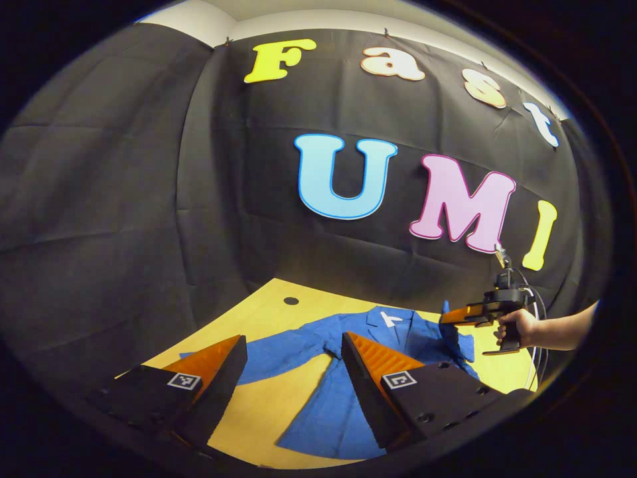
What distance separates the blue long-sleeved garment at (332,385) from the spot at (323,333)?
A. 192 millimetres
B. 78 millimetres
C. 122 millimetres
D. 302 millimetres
A.
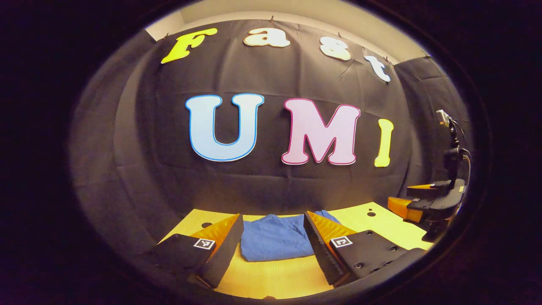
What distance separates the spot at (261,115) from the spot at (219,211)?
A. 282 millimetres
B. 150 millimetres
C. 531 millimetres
C.
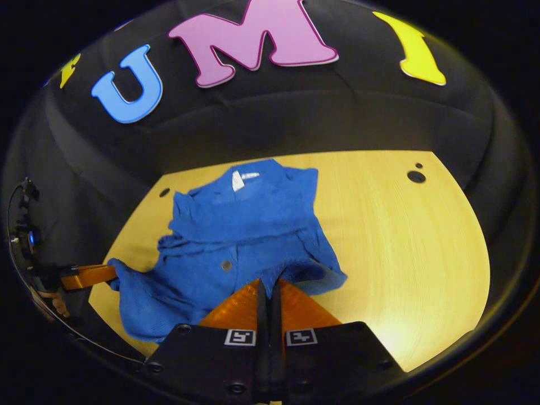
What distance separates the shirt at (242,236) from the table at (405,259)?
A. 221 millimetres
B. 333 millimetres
B.
